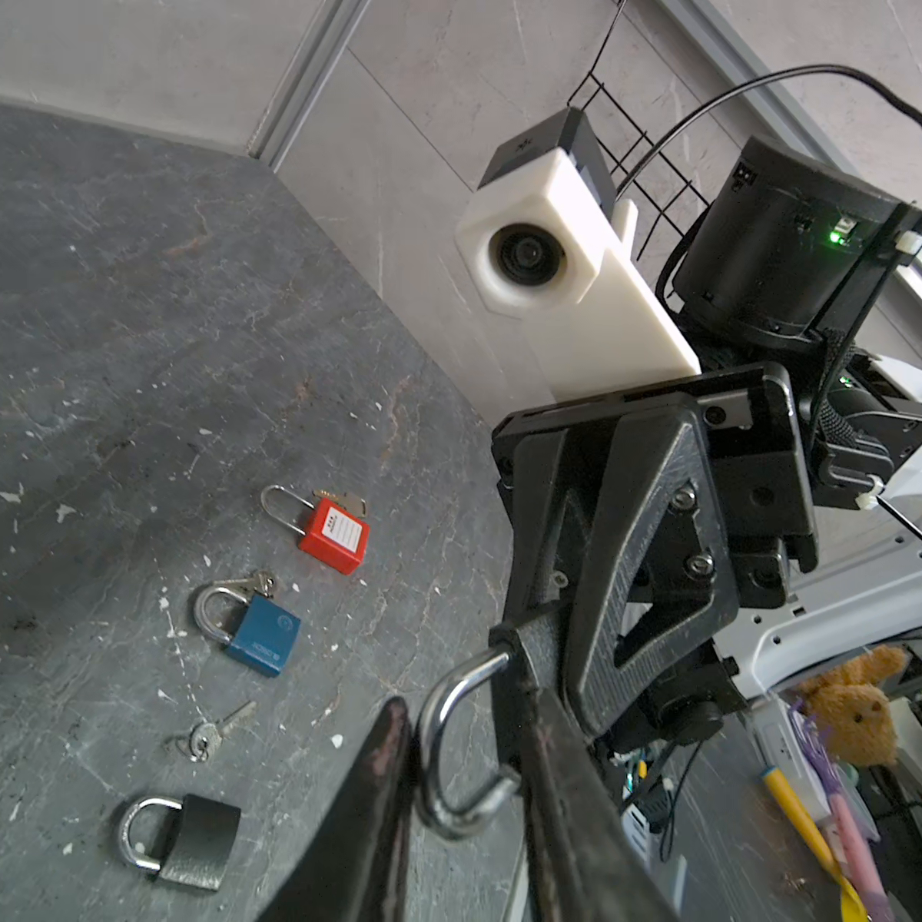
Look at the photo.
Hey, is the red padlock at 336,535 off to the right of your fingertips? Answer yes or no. no
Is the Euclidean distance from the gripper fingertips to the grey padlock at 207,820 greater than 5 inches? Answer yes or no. yes
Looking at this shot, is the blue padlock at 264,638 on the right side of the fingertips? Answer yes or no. no
